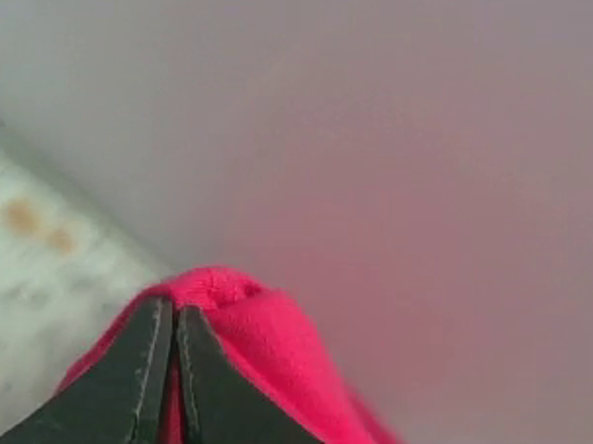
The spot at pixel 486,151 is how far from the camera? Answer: about 61.5 cm
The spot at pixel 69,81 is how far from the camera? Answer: about 63.3 cm
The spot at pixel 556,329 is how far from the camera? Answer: about 70.8 cm
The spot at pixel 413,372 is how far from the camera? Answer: about 77.3 cm
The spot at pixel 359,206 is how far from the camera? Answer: about 66.6 cm
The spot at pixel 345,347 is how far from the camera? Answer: about 76.9 cm
